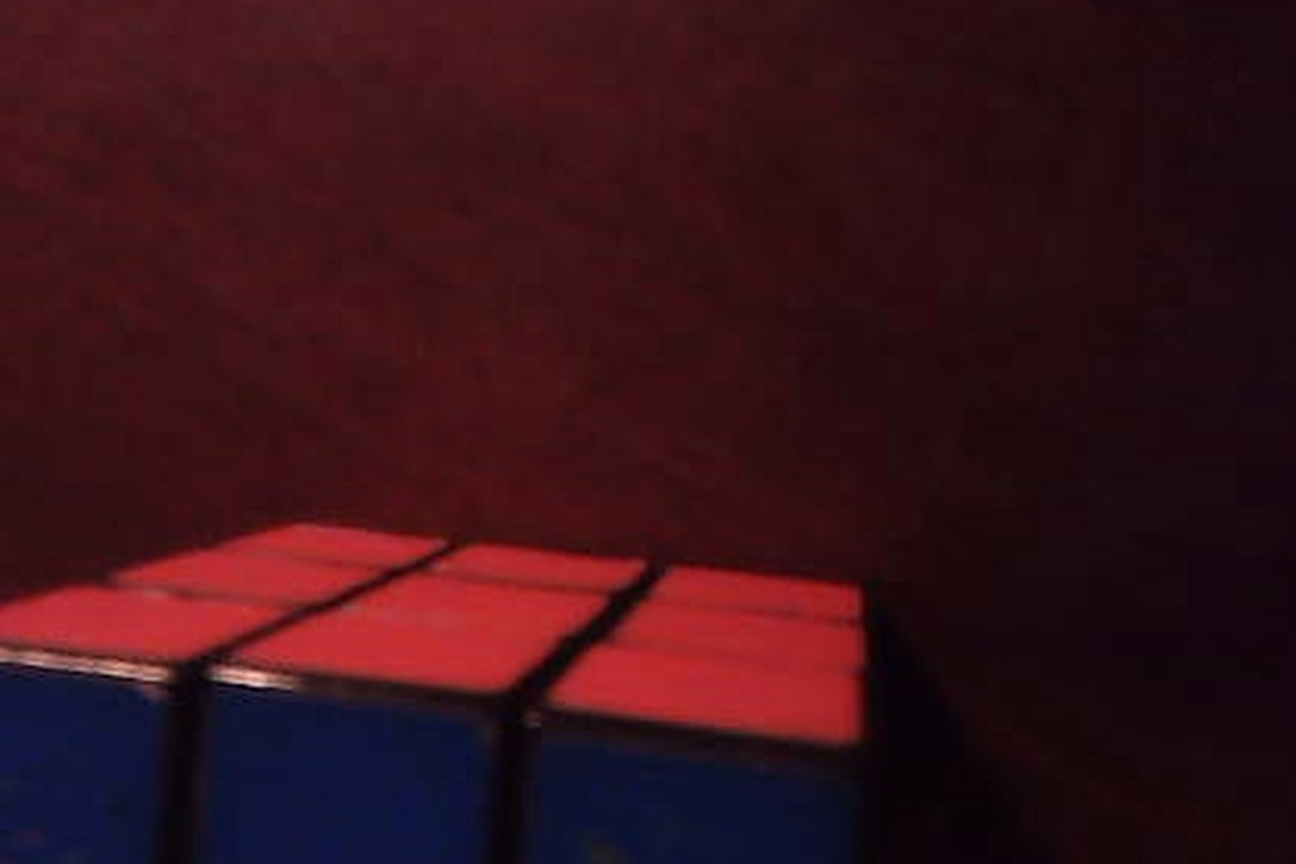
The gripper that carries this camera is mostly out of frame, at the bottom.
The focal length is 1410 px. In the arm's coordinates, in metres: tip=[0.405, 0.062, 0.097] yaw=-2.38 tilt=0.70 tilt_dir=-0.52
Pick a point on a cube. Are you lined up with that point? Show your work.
Cube: at (694, 794)
Where the gripper would land if lowered straight down: (376, 828)
Offset right in the picture: about 0.023 m
Offset up in the picture: about 0.008 m
Picture right, in the arm's axes = (cos(yaw), sin(yaw)) = (cos(-2.38), sin(-2.38)) = (-0.724, -0.690)
Picture up, in the arm's axes = (-sin(yaw), cos(yaw)) = (0.690, -0.724)
Move = offset right * picture right + offset up * picture up = 0.023 * (-0.724, -0.690) + 0.008 * (0.690, -0.724) = (-0.011, -0.022) m
New position = tip + move = (0.405, 0.062) + (-0.011, -0.022) = (0.394, 0.040) m
Distance to move = sqrt((-0.011)^2 + (-0.022)^2) = 0.025 m
Lined up (within 0.02 m)? 0.025 >= 0.02, so no
